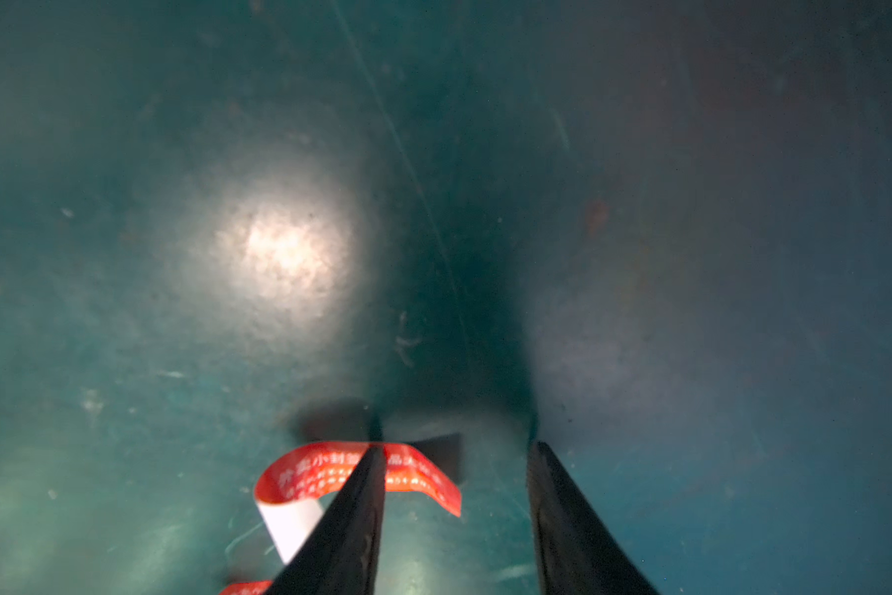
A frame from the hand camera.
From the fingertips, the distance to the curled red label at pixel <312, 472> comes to 3.8 cm.
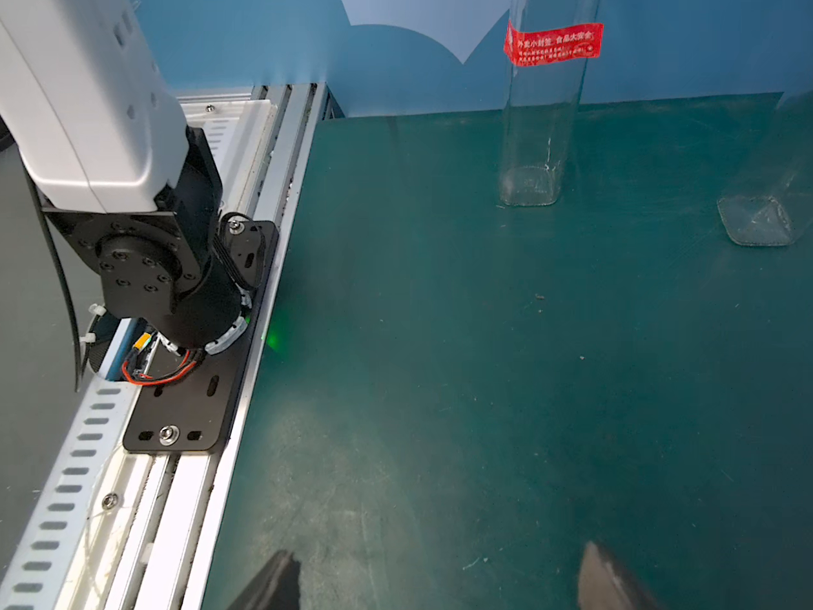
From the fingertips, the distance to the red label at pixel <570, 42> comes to 31.7 cm.
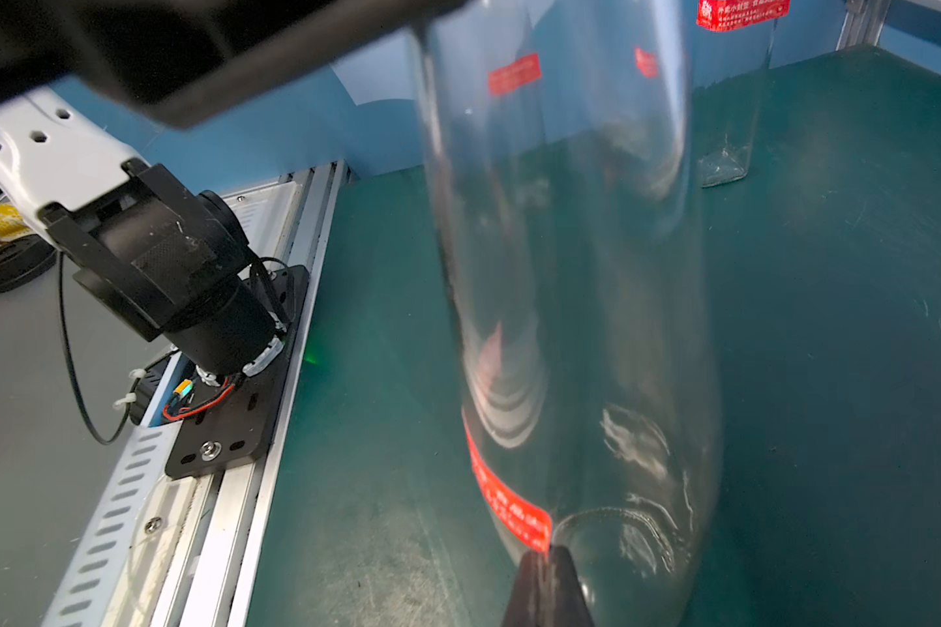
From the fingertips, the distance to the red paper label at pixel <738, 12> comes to 39.7 cm.
